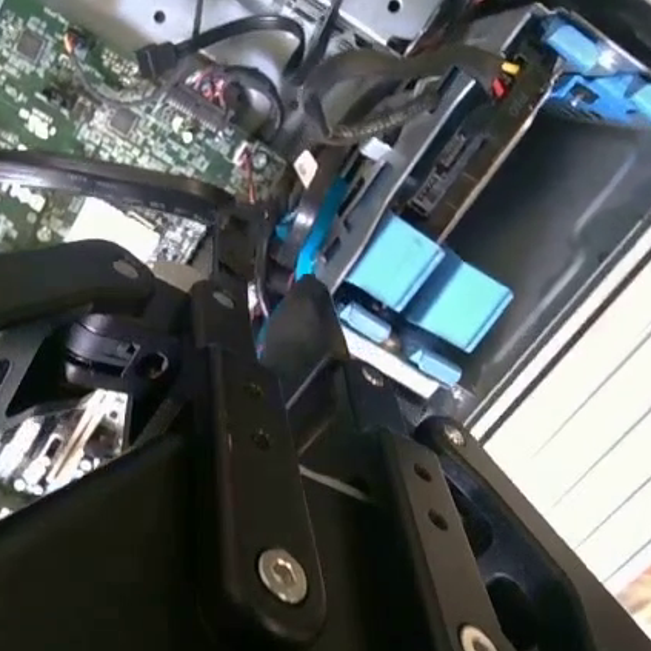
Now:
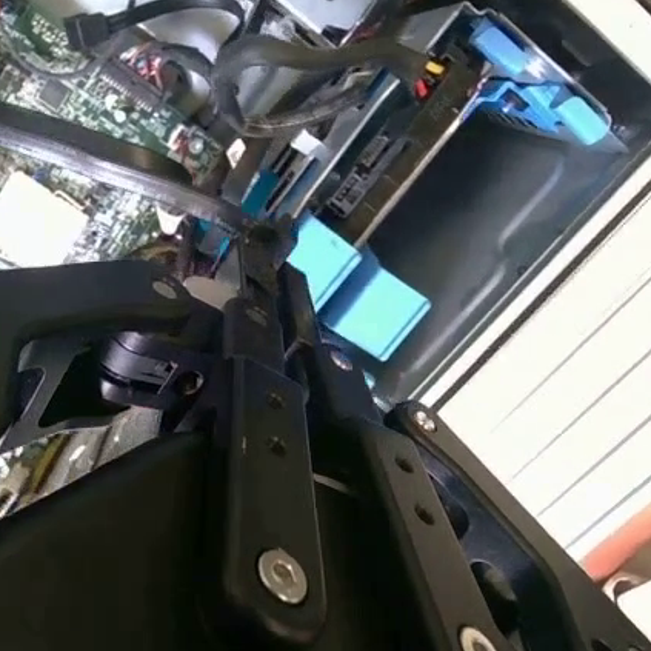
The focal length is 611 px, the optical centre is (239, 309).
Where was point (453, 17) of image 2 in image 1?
[525, 19]
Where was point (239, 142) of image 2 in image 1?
[306, 153]
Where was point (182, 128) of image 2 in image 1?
[246, 144]
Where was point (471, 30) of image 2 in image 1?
[543, 29]
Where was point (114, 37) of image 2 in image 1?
[181, 64]
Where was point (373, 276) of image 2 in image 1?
[456, 270]
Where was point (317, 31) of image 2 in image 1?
[383, 43]
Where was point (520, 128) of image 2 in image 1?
[585, 121]
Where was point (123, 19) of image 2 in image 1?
[189, 46]
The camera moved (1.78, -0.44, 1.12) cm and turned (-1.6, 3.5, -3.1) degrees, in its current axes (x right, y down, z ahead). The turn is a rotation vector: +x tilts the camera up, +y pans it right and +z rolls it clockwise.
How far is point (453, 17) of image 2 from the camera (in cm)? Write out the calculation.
Match in image 1: (525, 19)
Lens distortion: small
Corrected for the turn = (525, 19) rotated by (1.6, -3.5, 3.1) degrees = (499, 21)
Disparity in x = 499 − 453 = 46 px
Pixels from centre = 499 − 239 = 260 px
Depth = (focal length × move right − pixels from centre × move ahead) / disparity = (611 × 1.78 − 260 × 1.12) / 46 = (1087.58 − 291.2) / 46 = 796.38 / 46 = 17.3 cm
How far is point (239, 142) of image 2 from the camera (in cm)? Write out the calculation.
Match in image 1: (306, 153)
Lens distortion: small
Corrected for the turn = (306, 153) rotated by (1.6, -3.5, 3.1) degrees = (278, 138)
Disparity in x = 278 − 239 = 39 px
Pixels from centre = 278 − 239 = 39 px
Depth = (focal length × move right − pixels from centre × move ahead) / disparity = (611 × 1.78 − 39 × 1.12) / 39 = (1087.58 − 43.68) / 39 = 1043.9 / 39 = 26.8 cm
